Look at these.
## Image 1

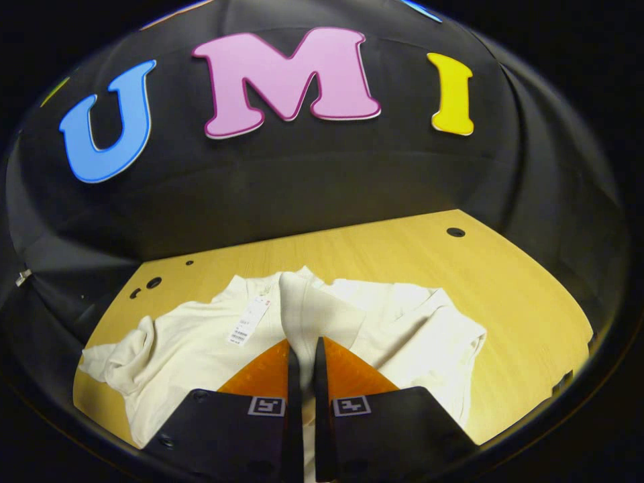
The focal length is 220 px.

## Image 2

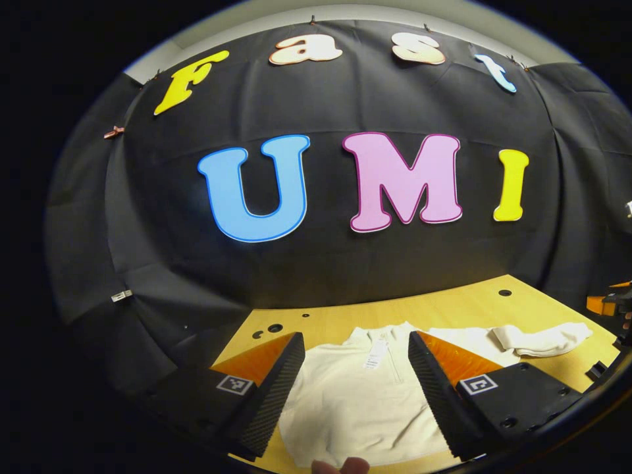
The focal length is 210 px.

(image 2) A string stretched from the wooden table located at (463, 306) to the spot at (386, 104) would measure 30.4 in.
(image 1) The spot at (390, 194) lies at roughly 22.1 in from the camera.
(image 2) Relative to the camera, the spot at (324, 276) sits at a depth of 26.8 in.
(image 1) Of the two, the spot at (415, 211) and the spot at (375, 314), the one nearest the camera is the spot at (375, 314).
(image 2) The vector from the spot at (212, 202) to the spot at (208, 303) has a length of 18.0 in.
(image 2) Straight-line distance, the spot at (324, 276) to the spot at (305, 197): 11.7 in.
